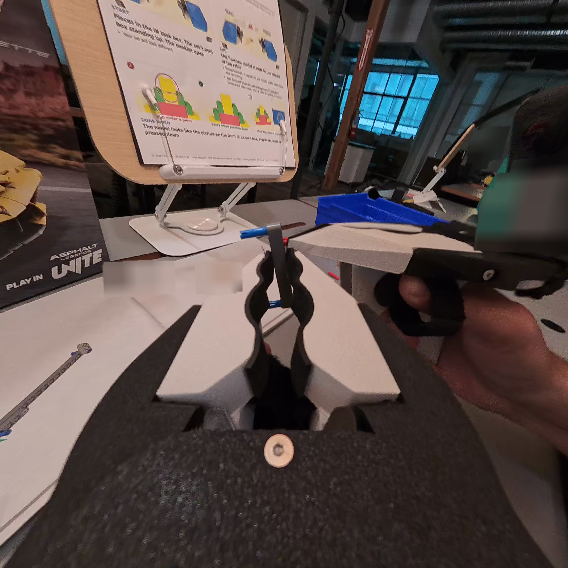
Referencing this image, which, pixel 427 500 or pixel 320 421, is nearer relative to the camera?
pixel 427 500

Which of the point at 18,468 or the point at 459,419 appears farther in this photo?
the point at 18,468

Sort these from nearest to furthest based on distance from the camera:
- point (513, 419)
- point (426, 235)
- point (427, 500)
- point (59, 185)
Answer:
1. point (427, 500)
2. point (426, 235)
3. point (513, 419)
4. point (59, 185)

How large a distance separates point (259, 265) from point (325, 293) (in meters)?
0.038

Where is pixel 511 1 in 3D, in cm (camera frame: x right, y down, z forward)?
(327.1, -406.7, 345.5)

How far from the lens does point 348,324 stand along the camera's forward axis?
3.42 inches

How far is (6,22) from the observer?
0.602ft

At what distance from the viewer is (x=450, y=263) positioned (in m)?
0.120

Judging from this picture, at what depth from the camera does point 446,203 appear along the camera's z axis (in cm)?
139.8

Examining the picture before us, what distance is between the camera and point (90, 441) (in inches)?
2.15

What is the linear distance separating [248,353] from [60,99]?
0.317 metres

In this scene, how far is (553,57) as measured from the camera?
4.272 meters

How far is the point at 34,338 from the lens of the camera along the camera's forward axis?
0.718ft

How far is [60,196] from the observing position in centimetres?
25.2

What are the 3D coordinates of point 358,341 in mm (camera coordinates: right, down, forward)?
(25, 19, 80)

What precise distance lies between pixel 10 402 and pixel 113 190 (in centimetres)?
196.0

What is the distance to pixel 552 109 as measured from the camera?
128 millimetres

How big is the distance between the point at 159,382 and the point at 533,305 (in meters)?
0.680

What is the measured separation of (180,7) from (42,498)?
19.37 inches

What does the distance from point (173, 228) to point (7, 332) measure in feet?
0.935

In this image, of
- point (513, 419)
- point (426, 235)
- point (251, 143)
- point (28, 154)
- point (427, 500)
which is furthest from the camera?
point (251, 143)

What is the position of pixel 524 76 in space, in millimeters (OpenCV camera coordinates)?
(4967, -4299, 4981)

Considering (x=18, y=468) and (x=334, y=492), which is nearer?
(x=334, y=492)
